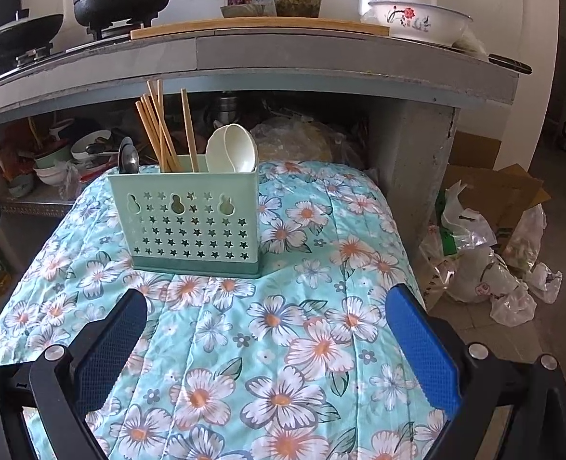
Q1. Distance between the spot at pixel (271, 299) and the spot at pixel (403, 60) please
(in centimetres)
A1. 42.2 centimetres

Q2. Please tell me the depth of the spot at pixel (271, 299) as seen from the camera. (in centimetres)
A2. 34.8 centimetres

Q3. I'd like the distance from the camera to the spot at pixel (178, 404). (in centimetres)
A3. 24.4 centimetres

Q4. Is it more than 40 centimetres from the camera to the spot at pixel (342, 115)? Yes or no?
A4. yes

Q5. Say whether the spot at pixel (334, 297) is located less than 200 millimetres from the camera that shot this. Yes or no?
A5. no

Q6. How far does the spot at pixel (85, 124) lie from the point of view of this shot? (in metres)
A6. 0.985 metres

